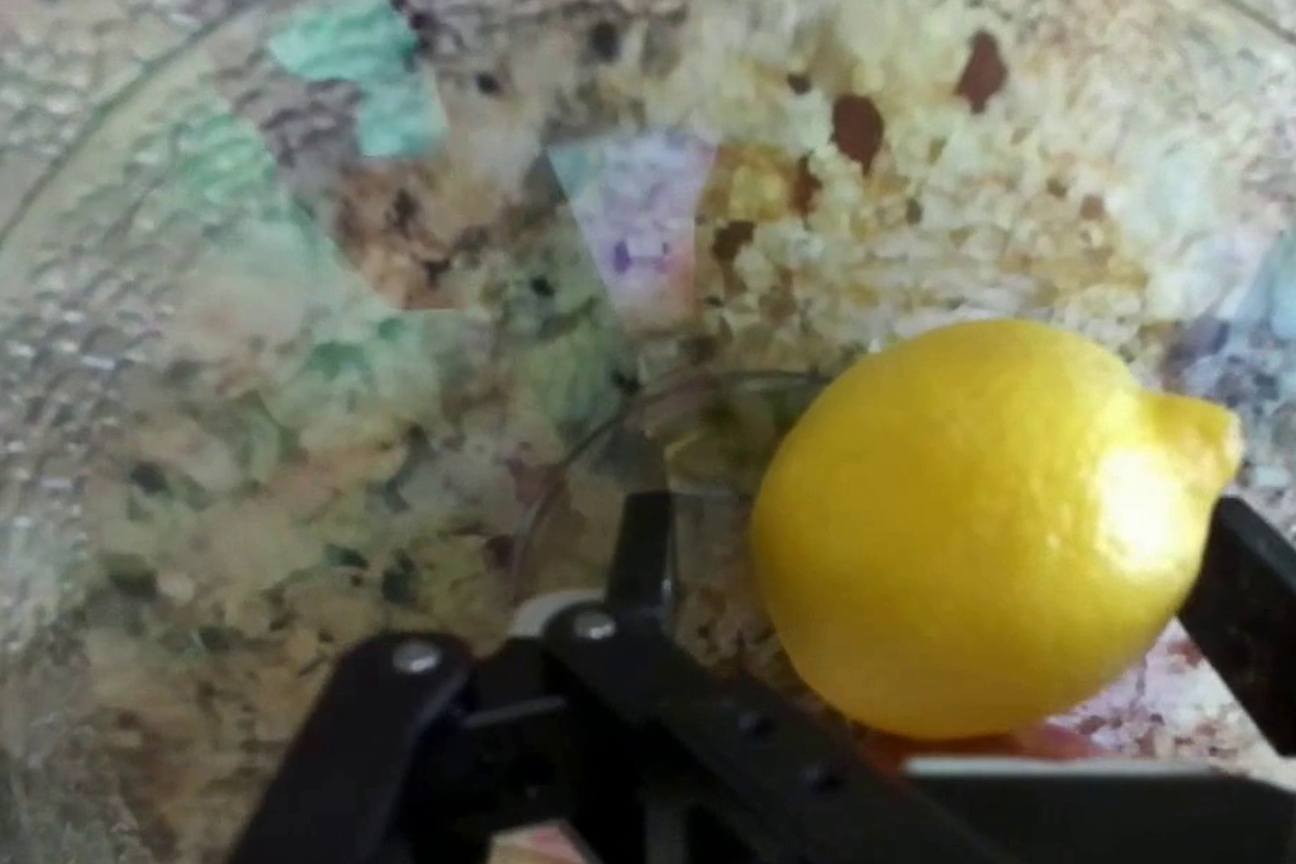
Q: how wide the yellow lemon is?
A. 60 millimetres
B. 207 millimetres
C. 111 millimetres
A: A. 60 millimetres
